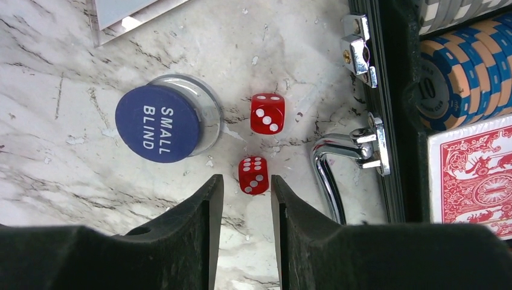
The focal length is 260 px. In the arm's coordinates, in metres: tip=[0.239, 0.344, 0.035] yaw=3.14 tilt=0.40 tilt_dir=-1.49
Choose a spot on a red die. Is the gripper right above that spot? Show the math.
Red die: pixel (267, 103)
Where the gripper would land: (248, 176)
Gap right in the picture ≈ 0.011 m
Gap up in the picture ≈ 0.044 m
Picture right, in the arm's axes = (cos(yaw), sin(yaw)) = (cos(3.14), sin(3.14)) = (-1.000, 0.002)
Picture up, in the arm's axes = (-sin(yaw), cos(yaw)) = (-0.002, -1.000)
Move = gap right × picture right + gap up × picture up = 0.011 × (-1.000, 0.002) + 0.044 × (-0.002, -1.000) = (-0.011, -0.044) m
Goal = tip + move = (0.239, 0.344) + (-0.011, -0.044) = (0.228, 0.300) m
Distance to move = √((-0.011)² + (-0.044)²) = 0.045 m
Lined up (within 0.02 m)? 0.045 ≥ 0.02, so no
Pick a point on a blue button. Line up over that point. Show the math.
Blue button: pixel (157, 121)
Where the gripper would land: (248, 176)
Gap right in the picture ≈ -0.050 m
Gap up in the picture ≈ 0.032 m
Picture right, in the arm's axes = (cos(yaw), sin(yaw)) = (cos(3.14), sin(3.14)) = (-1.000, 0.002)
Picture up, in the arm's axes = (-sin(yaw), cos(yaw)) = (-0.002, -1.000)
Move = gap right × picture right + gap up × picture up = -0.050 × (-1.000, 0.002) + 0.032 × (-0.002, -1.000) = (0.050, -0.032) m
Goal = tip + move = (0.239, 0.344) + (0.050, -0.032) = (0.289, 0.312) m
Distance to move = √(0.050² + (-0.032)²) = 0.059 m
Lined up to begin with (within 0.02 m)? 0.059 ≥ 0.02, so no
